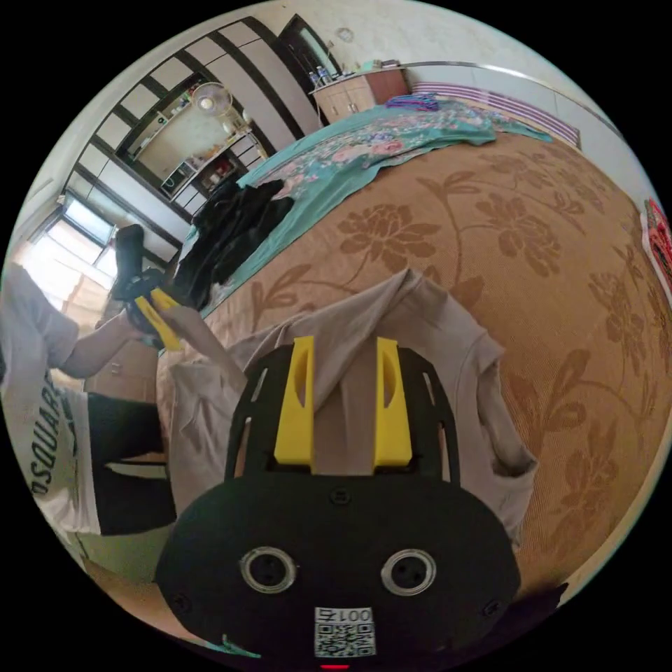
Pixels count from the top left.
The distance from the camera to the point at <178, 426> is eighteen inches.
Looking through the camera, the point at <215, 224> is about twenty-eight inches away.
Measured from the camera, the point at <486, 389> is nine inches away.
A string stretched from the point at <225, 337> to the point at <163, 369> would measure fourteen inches.
